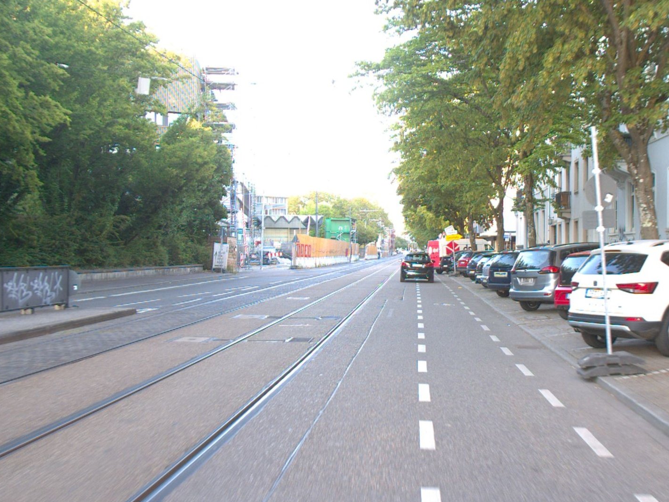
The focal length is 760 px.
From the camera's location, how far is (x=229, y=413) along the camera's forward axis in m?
6.92

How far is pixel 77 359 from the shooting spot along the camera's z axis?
10476 millimetres

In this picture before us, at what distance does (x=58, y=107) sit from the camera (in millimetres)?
26865

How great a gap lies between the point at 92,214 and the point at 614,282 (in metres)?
30.5

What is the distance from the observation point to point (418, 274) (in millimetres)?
39733

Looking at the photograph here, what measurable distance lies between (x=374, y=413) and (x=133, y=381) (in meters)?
3.01

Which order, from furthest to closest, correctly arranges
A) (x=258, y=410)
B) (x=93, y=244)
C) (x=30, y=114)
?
(x=93, y=244) → (x=30, y=114) → (x=258, y=410)

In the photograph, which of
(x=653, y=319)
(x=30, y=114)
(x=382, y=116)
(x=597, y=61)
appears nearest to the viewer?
(x=653, y=319)

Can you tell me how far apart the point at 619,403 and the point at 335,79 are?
538 inches

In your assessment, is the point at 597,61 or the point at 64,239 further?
the point at 64,239

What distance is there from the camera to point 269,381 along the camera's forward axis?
8603 mm

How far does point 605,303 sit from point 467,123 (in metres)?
24.8

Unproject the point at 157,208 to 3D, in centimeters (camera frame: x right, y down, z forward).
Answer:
(-975, -223, 4304)

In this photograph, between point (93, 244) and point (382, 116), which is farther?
point (93, 244)

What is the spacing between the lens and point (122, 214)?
38269 millimetres

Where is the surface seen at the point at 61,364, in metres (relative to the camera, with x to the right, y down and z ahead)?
(-3.47, 1.38, 9.99)

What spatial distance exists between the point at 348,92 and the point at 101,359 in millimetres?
21493

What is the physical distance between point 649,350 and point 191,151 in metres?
32.7

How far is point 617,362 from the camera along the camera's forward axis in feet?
30.4

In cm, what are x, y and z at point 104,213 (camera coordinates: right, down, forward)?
(-1245, -196, 4237)

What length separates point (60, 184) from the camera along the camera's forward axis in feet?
122

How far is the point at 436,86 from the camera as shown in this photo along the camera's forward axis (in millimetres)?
30856

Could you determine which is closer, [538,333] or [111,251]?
[538,333]
